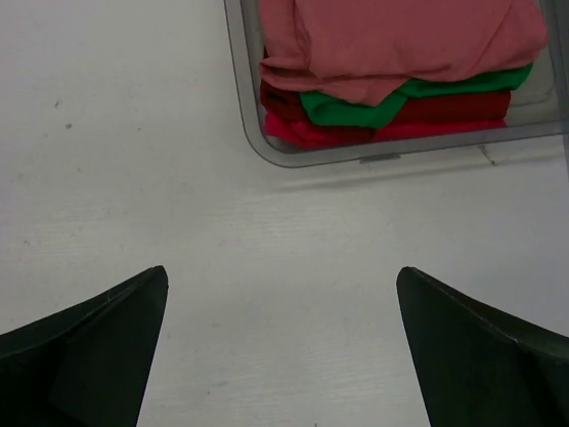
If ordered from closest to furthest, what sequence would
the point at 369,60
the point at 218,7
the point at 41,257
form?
the point at 369,60 → the point at 41,257 → the point at 218,7

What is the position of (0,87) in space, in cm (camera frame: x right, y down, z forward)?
(-29.2, -12.9, 41.4)

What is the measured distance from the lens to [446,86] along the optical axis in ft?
1.251

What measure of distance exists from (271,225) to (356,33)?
0.638 ft

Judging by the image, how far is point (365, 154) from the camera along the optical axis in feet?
1.124

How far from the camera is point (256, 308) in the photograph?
40.6 cm

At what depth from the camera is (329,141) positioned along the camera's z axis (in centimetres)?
40.0

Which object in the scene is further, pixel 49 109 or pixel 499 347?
pixel 49 109

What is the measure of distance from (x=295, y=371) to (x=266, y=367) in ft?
0.096

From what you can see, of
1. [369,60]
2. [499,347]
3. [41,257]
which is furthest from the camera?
[41,257]

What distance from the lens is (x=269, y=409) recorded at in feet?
1.298

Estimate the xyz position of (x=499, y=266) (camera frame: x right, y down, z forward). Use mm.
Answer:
(231, 57, 427)

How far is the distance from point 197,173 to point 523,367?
1.237 feet

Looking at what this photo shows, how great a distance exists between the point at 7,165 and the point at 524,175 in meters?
0.545

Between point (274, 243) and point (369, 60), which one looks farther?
point (274, 243)

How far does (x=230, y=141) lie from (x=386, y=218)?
18.2 centimetres

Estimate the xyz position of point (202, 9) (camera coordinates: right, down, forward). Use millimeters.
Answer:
(-88, -217, 435)

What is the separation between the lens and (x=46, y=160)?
0.409m

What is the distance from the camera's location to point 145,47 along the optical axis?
42.8 centimetres

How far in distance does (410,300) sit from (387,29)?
0.917ft

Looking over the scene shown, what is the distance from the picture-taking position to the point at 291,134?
0.392 m

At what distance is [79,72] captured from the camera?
1.381ft
